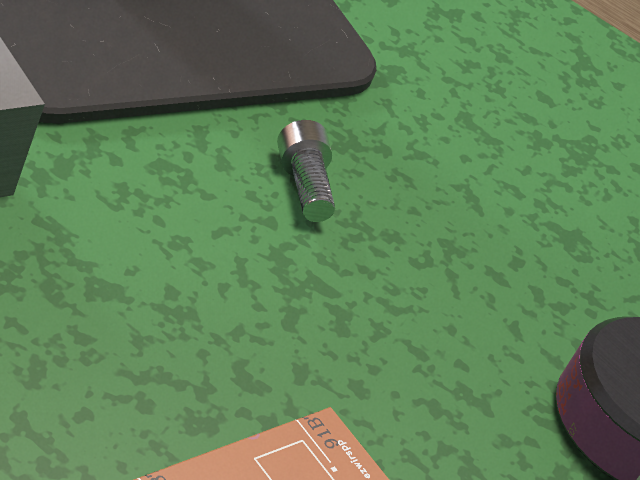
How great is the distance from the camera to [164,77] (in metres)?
0.960

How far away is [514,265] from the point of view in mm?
968

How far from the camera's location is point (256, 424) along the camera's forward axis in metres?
0.830

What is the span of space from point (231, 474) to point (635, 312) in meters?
0.320

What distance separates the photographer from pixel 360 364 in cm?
87.9

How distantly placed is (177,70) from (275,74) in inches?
2.13

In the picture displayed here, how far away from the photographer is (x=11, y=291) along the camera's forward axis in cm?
83.5

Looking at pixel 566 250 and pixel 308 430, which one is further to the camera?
pixel 566 250

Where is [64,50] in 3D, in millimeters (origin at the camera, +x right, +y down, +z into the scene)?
(-123, -91, 948)

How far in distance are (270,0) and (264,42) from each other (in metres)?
0.038

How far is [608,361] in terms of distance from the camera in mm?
885

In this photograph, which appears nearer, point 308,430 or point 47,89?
point 308,430

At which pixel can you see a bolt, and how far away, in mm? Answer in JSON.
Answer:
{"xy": [308, 166], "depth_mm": 936}

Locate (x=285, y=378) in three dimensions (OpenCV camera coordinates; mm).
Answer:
(-15, 60, 856)

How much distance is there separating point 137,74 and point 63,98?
0.156 ft

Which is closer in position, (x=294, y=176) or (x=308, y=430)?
(x=308, y=430)

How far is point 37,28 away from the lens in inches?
37.50

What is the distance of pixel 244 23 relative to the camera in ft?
3.332
